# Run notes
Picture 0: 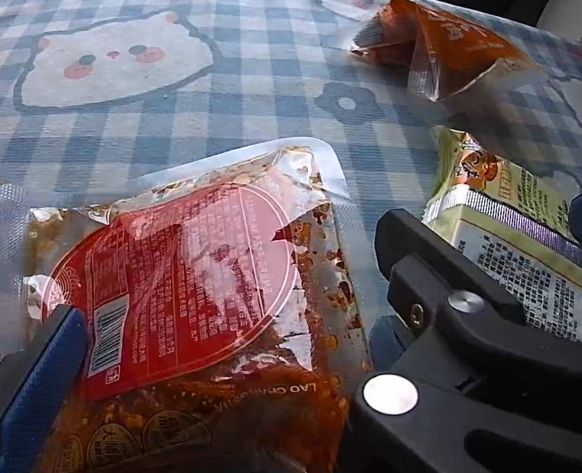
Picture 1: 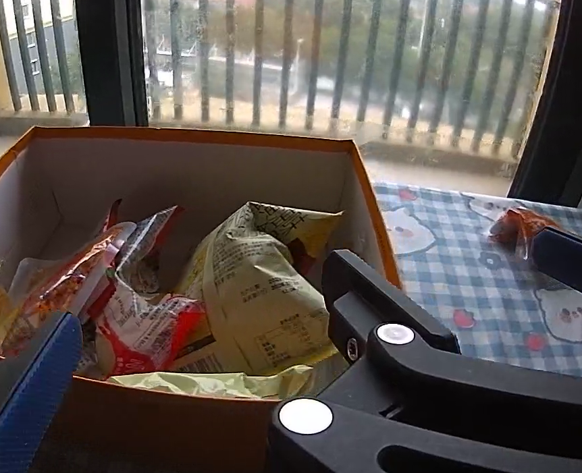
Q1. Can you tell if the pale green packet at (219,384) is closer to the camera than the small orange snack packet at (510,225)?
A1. Yes.

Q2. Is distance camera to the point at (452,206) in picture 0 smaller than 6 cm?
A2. No.

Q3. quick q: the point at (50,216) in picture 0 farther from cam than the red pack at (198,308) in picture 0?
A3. Yes.

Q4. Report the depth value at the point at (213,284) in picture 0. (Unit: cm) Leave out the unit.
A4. 9.9

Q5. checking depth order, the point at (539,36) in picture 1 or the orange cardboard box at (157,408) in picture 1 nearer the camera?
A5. orange cardboard box at (157,408) in picture 1

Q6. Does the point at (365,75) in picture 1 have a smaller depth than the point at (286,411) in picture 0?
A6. No.

